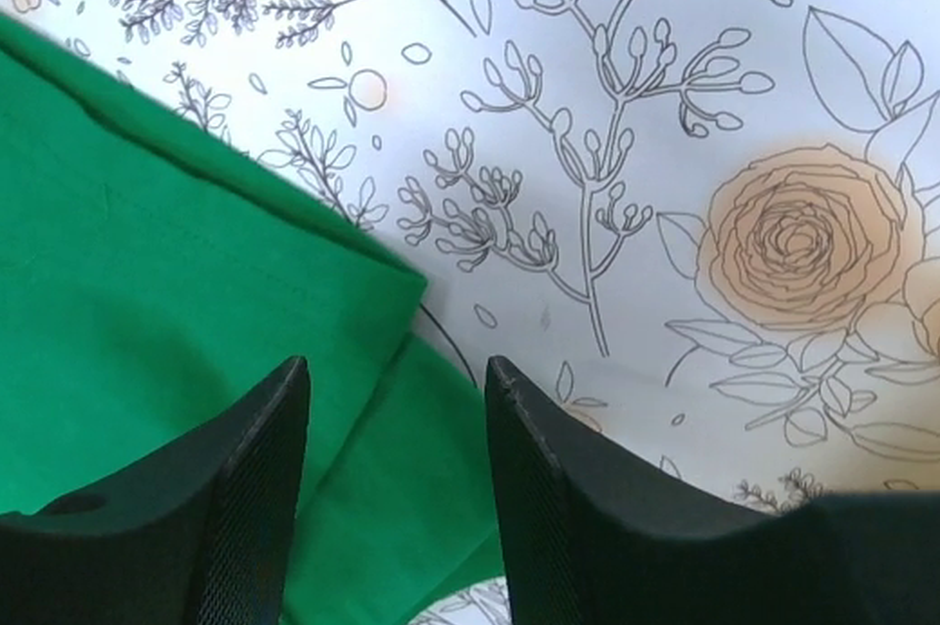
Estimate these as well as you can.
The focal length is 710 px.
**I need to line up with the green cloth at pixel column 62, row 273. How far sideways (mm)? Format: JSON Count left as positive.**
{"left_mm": 92}

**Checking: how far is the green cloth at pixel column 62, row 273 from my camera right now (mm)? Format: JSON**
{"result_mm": 195}

